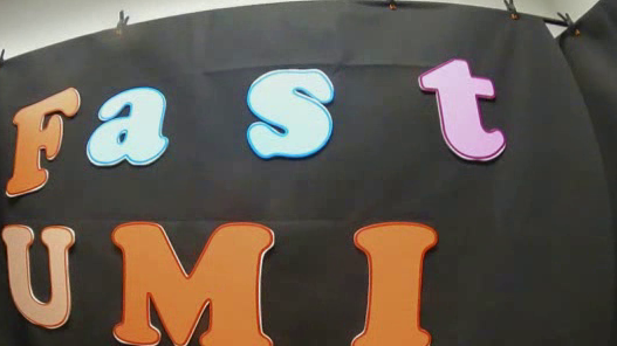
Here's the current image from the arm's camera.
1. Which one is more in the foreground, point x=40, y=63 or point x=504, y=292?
point x=504, y=292
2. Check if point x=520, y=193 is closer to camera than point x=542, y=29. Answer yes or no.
yes
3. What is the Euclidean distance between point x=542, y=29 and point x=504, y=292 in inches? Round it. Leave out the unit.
32
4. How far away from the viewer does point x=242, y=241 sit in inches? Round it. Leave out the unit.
27
